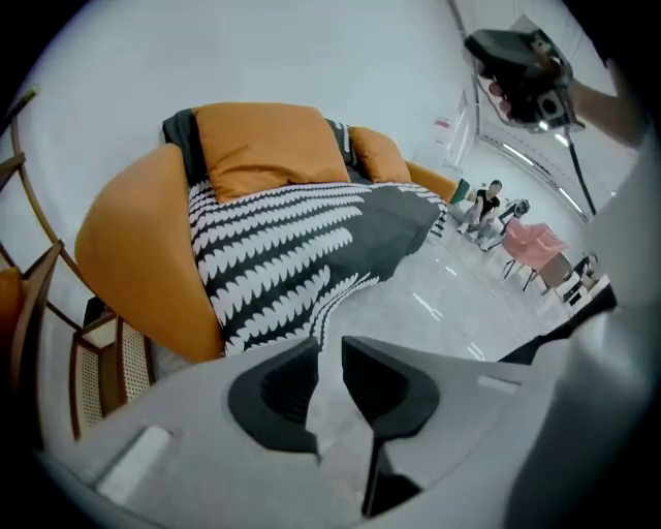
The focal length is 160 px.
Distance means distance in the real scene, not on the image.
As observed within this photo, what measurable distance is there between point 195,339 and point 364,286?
515mm

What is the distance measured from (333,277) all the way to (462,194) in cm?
449.2

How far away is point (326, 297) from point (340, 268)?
7.1 centimetres

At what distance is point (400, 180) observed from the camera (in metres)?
0.940

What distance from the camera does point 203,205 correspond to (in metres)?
0.338

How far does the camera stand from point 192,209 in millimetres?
335

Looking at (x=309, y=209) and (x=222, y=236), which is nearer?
(x=222, y=236)

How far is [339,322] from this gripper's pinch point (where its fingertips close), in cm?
52.3

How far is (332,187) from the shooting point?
1.831 feet

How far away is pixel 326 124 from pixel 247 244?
0.622 meters

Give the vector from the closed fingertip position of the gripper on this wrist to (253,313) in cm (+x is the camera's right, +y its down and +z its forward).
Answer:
(-12.4, 2.7, 10.6)

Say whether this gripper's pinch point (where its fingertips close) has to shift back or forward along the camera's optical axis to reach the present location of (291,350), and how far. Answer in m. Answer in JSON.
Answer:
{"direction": "back", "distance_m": 0.028}

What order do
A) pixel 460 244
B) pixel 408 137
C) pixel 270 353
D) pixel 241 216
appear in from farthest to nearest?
pixel 460 244 > pixel 408 137 > pixel 241 216 > pixel 270 353

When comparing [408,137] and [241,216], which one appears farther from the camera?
[408,137]

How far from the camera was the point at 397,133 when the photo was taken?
1.158m

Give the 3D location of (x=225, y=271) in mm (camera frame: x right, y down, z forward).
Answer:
(-166, 16, 220)

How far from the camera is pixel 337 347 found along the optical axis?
1.700ft

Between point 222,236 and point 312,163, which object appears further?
point 312,163

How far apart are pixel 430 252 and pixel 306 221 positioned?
1.215 meters

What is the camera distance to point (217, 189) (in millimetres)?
347

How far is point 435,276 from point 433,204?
19.30 inches

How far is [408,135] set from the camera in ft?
4.202

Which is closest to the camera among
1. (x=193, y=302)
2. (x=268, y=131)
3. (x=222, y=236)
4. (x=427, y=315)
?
(x=193, y=302)

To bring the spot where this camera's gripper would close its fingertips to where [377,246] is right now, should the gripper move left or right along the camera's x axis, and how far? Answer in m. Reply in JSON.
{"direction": "right", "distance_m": 0.122}

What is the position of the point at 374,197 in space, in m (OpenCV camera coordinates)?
(0.178, -0.255, 0.586)

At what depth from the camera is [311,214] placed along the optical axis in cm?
38.4

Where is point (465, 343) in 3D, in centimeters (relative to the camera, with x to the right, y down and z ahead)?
(72.2, 44.1, 61.5)
